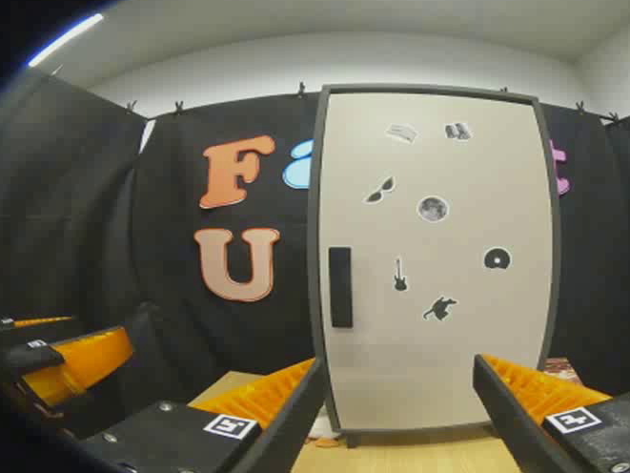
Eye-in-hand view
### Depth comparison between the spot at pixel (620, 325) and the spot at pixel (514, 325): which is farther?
spot at pixel (620, 325)

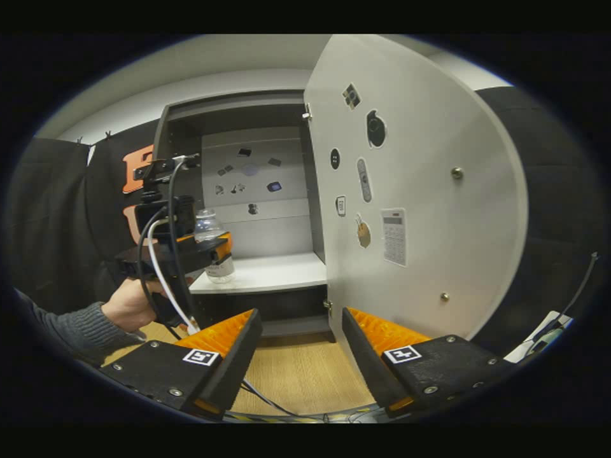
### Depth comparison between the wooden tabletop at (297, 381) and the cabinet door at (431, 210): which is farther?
wooden tabletop

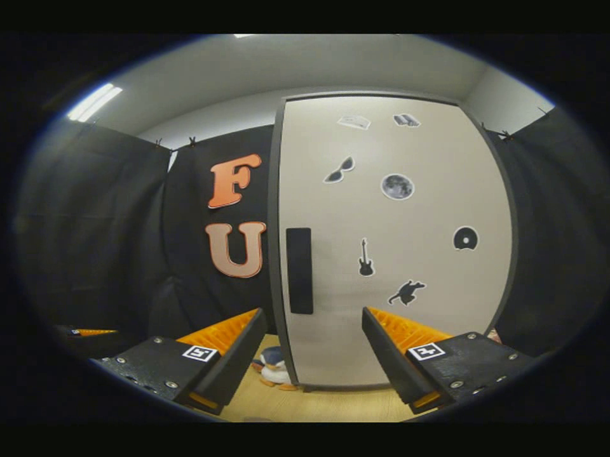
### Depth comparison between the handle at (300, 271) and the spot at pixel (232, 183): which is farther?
spot at pixel (232, 183)

